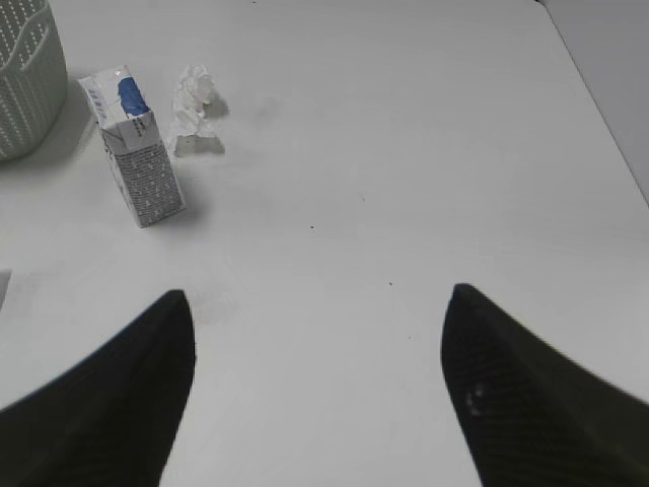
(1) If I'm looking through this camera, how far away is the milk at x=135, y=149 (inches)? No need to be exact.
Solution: Close to 13 in.
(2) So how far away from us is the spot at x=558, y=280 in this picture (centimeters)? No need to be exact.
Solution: It's 38 cm away.
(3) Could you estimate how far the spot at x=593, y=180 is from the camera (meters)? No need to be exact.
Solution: Depth: 0.45 m.
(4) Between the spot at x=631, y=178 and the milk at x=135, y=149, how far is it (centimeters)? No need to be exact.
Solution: Best guess: 42 cm.
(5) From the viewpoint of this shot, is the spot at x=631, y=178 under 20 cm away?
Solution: no
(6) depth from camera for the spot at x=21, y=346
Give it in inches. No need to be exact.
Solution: It's roughly 13 in from the lens.
